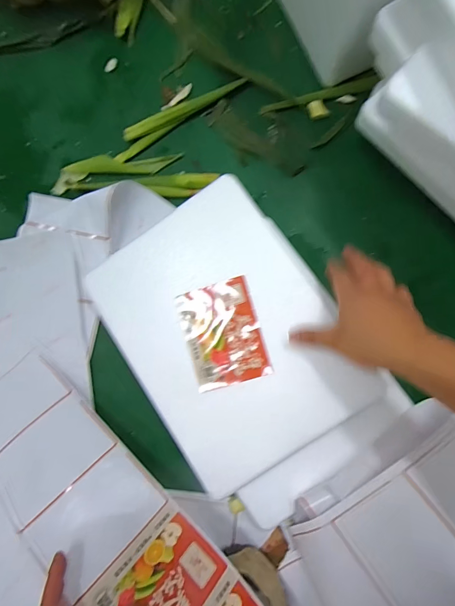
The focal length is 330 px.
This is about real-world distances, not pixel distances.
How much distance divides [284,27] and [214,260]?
0.383 meters

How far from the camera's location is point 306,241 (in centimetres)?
48.6

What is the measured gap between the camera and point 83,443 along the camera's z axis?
0.444 m

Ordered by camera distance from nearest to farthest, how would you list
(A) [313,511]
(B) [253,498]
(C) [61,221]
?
(A) [313,511] → (B) [253,498] → (C) [61,221]

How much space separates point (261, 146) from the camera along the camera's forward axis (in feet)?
1.597

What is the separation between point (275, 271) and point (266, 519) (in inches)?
12.72

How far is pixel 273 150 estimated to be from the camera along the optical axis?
0.486 metres

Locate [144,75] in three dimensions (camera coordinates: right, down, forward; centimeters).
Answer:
(-13.1, -36.3, 52.0)

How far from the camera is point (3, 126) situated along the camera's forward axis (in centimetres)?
50.8

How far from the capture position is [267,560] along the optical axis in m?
0.440

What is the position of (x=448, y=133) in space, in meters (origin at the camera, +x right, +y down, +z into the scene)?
(0.208, -0.160, 0.307)

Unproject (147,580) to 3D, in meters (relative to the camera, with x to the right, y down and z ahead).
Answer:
(-0.085, 0.297, 0.349)

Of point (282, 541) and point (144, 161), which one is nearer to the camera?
point (282, 541)

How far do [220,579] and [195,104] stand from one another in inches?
24.76

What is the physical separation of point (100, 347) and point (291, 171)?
0.385 metres

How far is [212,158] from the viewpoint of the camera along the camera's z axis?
1.602 feet

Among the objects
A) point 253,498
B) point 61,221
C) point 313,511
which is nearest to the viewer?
point 313,511

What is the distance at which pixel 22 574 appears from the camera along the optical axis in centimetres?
46.7

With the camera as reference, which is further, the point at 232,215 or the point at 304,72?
the point at 304,72

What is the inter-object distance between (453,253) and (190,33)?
0.514 metres

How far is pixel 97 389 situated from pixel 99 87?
45.9 centimetres

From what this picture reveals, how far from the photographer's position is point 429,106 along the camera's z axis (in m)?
0.305
